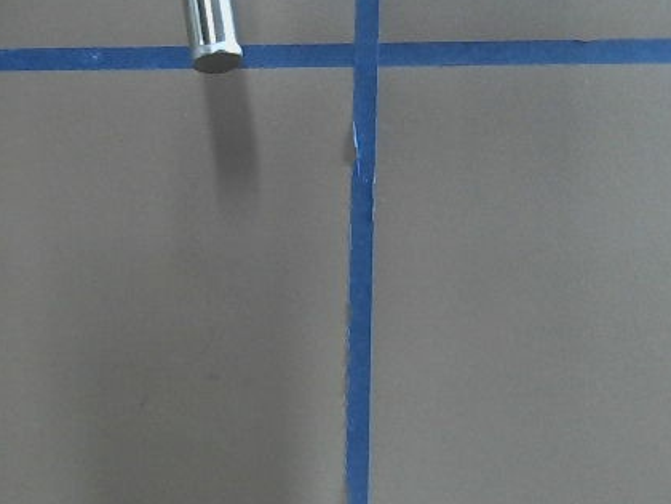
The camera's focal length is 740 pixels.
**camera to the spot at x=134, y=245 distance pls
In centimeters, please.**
32.0

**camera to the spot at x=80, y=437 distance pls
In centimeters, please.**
32.0

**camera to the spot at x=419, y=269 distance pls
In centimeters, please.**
31.8

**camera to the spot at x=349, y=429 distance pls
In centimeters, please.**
31.7

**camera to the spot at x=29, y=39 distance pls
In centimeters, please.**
32.3

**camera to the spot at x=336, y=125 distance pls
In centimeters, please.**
32.0

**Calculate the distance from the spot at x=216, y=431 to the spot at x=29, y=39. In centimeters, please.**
19.3

